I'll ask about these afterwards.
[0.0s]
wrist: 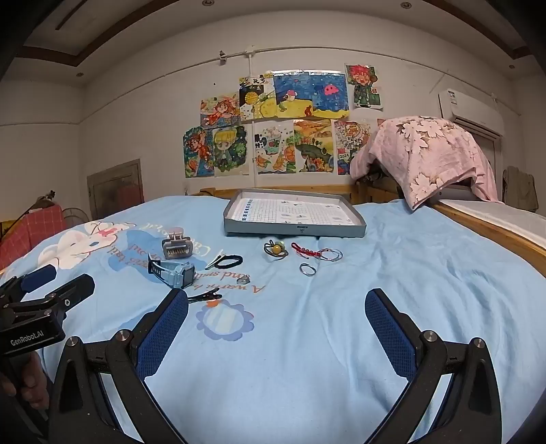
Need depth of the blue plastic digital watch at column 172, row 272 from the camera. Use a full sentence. The blue plastic digital watch at column 172, row 272 lies at roughly 11.5in from the camera.
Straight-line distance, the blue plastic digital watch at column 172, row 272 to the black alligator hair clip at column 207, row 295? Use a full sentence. In the real scene, the blue plastic digital watch at column 172, row 272 and the black alligator hair clip at column 207, row 295 are separated by 3.0in, point to point.
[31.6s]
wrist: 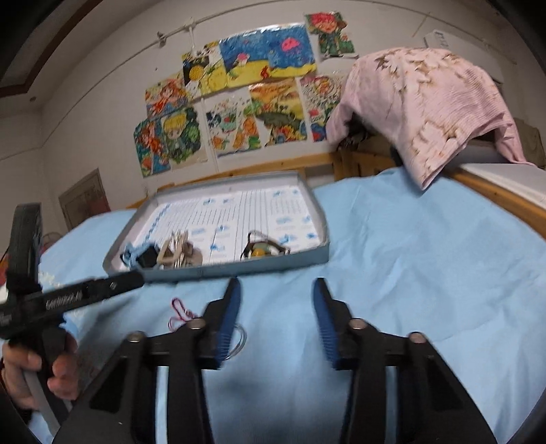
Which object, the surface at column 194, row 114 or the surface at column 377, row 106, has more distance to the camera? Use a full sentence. Of the surface at column 194, row 114 and the surface at column 377, row 106, the more remote from the camera is the surface at column 194, row 114.
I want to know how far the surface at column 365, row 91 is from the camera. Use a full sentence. The distance from the camera to the surface at column 365, row 91 is 16.4in.
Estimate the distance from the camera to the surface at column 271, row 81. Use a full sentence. Relative to the camera, the surface at column 271, row 81 sits at a depth of 36.1in.
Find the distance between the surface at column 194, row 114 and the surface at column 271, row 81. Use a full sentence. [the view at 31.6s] The distance separating the surface at column 194, row 114 and the surface at column 271, row 81 is roughly 18.7in.
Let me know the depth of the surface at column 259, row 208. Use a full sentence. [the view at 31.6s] The distance from the camera to the surface at column 259, row 208 is 14.9in.
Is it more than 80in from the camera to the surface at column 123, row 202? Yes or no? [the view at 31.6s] no
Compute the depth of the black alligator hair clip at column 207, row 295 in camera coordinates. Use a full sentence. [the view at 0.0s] As far as I can tell, the black alligator hair clip at column 207, row 295 is 10.3in from the camera.
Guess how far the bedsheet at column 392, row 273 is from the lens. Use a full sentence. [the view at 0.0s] Measured from the camera, the bedsheet at column 392, row 273 is 10.6in away.
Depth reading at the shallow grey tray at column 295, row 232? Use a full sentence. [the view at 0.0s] The z-distance from the camera to the shallow grey tray at column 295, row 232 is 19.0in.
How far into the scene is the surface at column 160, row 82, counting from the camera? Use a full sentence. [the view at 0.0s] The z-distance from the camera to the surface at column 160, row 82 is 49.0in.
